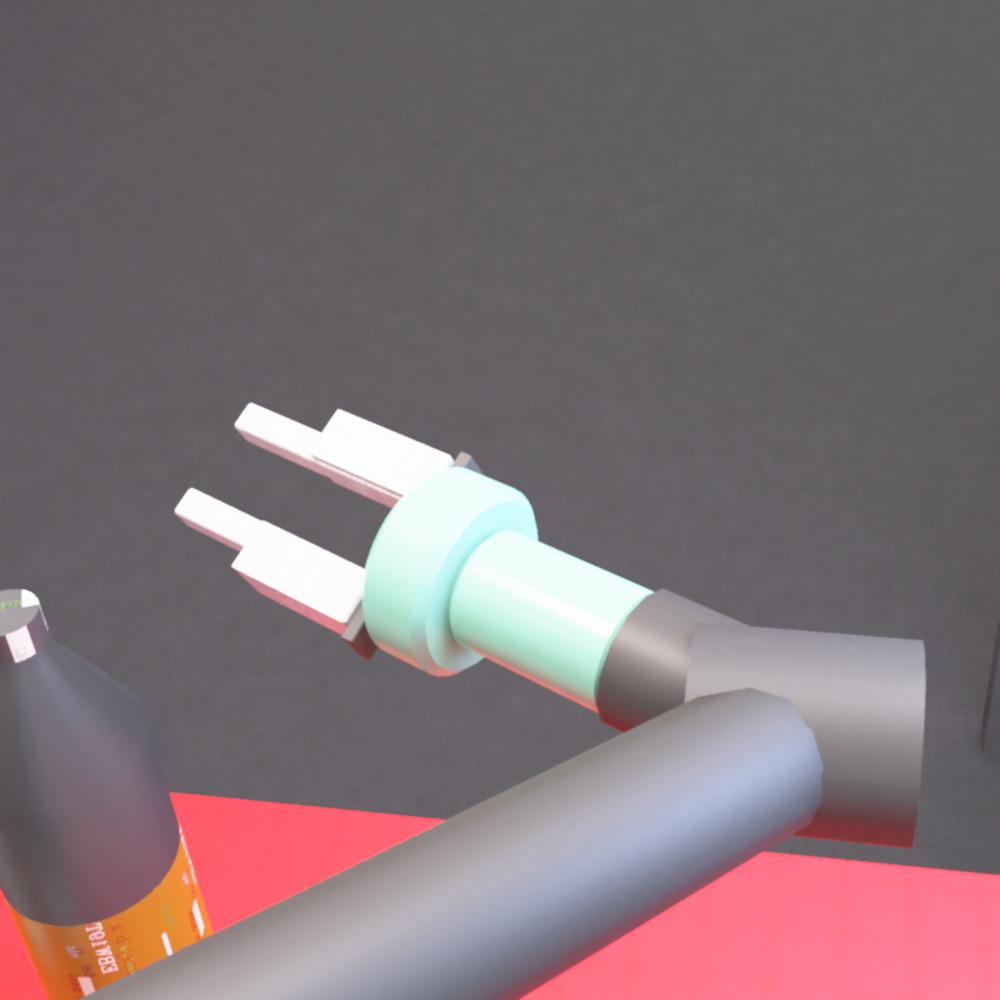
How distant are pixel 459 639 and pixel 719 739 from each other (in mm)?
146

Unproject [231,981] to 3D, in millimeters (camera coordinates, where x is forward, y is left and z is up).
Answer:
(394, 68, -121)

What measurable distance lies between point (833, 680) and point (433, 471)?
201mm

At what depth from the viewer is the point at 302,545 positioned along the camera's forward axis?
658 mm

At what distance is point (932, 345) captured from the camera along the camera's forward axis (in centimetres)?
286.4

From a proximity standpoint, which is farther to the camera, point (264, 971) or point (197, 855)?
point (197, 855)

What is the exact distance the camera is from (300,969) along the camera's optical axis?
1.319 feet

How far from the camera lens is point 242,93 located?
4.023 metres

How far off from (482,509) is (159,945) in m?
0.299

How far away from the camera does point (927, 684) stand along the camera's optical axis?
7.192 ft

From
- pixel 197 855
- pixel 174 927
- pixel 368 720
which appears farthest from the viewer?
pixel 368 720

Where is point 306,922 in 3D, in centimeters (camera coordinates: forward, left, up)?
(41.5, 5.1, -11.2)

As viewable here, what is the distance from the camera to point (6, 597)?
67.1 centimetres

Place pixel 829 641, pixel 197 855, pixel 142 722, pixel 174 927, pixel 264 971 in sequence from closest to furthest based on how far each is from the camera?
pixel 264 971 → pixel 829 641 → pixel 142 722 → pixel 174 927 → pixel 197 855

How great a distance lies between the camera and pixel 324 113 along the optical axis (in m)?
3.885

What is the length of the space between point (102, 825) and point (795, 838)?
4.738 feet

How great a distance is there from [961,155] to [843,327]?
0.770 m

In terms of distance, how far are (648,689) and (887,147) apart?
3.172 meters

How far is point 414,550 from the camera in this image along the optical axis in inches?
23.82

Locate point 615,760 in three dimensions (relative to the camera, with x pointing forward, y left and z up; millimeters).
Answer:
(491, -36, -82)

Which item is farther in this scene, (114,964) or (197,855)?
(197,855)

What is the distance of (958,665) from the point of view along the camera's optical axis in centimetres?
221.7
